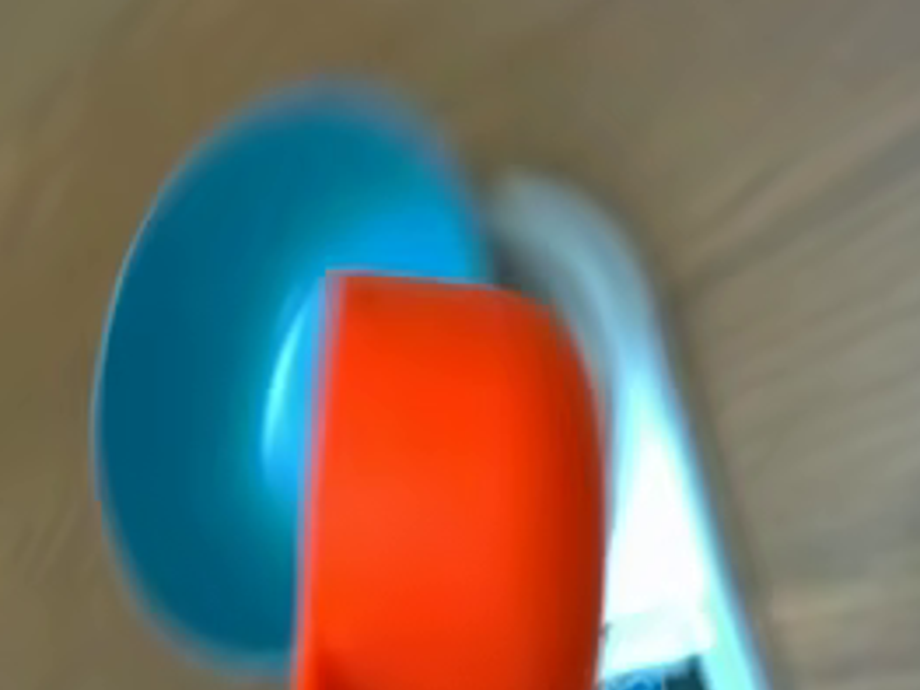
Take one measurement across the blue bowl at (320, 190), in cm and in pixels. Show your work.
True span ≈ 17.0 cm
Opposite edges: (138, 594), (392, 99)
Apparent span = sqrt((392 - 138)^2 + (594 - 99)^2) = 556 px
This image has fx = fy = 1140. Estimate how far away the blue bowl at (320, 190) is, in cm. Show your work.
Depth = focal length * true span / apparent span = 1140 * 17.0 / 556 = 34.9 cm
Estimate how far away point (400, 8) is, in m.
0.451
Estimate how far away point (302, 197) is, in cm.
36.9
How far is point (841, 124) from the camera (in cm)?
32.1
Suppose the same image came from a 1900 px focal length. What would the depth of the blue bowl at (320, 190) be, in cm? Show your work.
Depth = focal length * true span / apparent span = 1900 * 17.0 / 556 = 58.1 cm
